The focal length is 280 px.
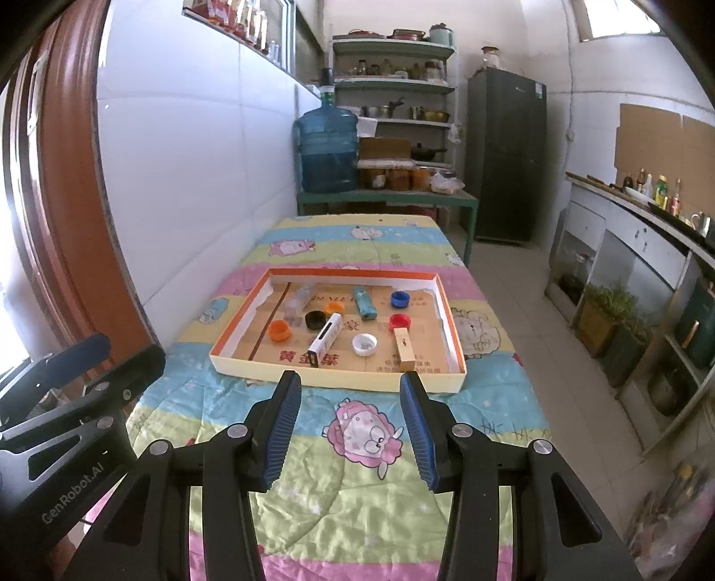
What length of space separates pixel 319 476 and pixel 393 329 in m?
0.207

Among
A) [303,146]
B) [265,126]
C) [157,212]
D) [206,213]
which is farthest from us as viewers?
[303,146]

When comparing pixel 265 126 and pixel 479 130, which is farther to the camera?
pixel 479 130

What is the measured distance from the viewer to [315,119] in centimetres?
96.8

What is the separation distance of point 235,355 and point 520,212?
93.33 inches

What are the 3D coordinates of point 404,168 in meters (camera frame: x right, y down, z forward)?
(0.226, -0.613, 1.121)

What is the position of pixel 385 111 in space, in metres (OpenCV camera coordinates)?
(0.248, -1.519, 1.764)

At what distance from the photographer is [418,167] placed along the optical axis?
44.38 inches

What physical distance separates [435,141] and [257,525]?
8.432 feet

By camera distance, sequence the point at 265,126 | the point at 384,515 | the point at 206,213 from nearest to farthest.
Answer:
the point at 384,515, the point at 206,213, the point at 265,126

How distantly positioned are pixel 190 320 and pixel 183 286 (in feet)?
0.206

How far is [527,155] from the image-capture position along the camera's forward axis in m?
1.625

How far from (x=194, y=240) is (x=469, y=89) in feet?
7.702

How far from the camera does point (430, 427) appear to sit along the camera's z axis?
8.1cm

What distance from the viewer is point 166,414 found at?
0.257 metres

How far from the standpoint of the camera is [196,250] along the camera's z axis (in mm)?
443

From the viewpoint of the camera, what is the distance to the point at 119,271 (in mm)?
261

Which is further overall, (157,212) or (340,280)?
(340,280)

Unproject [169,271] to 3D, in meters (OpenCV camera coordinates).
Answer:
(-0.296, -0.054, 0.370)

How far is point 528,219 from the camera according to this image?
1.946m

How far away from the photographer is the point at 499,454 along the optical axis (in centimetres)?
6.7

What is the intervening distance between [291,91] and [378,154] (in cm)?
50.2
